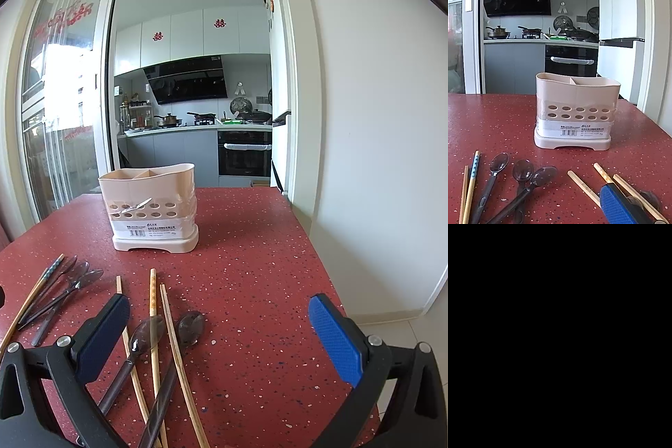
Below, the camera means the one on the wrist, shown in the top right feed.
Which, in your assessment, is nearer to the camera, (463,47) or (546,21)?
(463,47)

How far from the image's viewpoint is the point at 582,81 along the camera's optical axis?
0.400 meters

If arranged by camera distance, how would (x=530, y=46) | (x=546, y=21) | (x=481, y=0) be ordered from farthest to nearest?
(x=546, y=21) > (x=530, y=46) > (x=481, y=0)

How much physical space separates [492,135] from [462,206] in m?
0.213

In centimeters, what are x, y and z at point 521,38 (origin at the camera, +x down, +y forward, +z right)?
(-92.9, 226.4, -44.7)

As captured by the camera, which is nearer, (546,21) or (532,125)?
(532,125)

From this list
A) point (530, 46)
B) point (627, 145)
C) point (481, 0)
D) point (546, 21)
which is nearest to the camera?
point (627, 145)

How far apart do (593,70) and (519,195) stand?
6.591ft

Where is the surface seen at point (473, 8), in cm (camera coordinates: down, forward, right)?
(-40.3, 60.7, -30.4)

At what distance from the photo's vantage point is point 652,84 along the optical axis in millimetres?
630

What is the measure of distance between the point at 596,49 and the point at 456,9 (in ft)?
5.441

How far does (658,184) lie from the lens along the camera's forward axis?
28.7 centimetres

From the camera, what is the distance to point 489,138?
1.261 feet

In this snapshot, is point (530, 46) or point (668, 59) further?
point (530, 46)

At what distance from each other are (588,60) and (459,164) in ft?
6.302

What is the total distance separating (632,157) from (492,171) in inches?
10.55

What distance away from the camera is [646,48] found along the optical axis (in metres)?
0.625

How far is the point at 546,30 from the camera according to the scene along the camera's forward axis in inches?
94.90

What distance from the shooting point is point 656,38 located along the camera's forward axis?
0.573 meters

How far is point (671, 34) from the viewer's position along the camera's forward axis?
1.857 feet

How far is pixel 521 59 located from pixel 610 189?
2.112m

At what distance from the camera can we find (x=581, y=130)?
36.3 cm

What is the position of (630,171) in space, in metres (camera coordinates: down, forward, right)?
(0.102, 0.319, 0.129)
